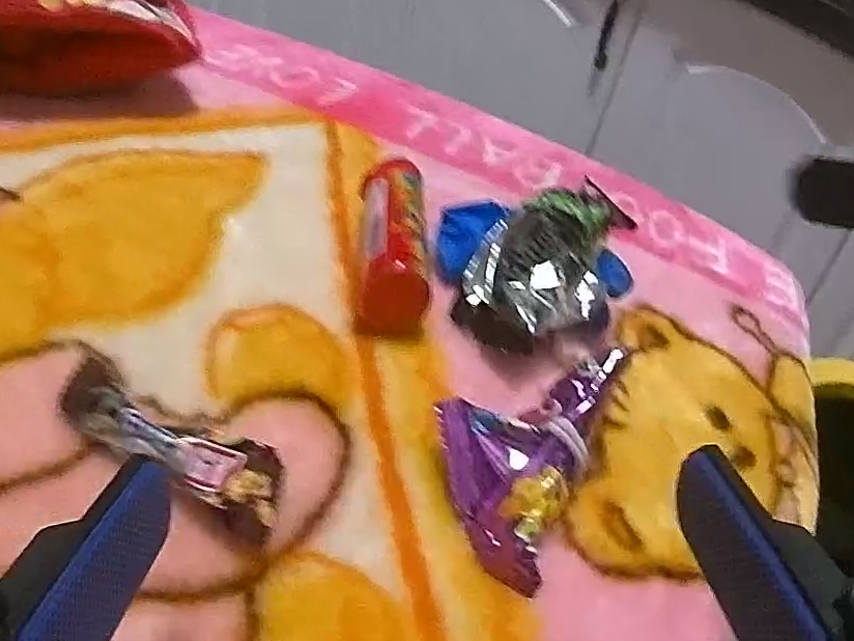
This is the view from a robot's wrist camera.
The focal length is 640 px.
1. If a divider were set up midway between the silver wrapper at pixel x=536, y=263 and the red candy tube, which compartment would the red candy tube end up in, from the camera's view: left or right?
left
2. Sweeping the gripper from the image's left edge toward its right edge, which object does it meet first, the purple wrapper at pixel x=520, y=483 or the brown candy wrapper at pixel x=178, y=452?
the brown candy wrapper
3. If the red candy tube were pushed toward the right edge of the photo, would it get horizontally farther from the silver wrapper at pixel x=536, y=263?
no
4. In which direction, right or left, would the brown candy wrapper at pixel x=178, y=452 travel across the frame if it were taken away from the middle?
left
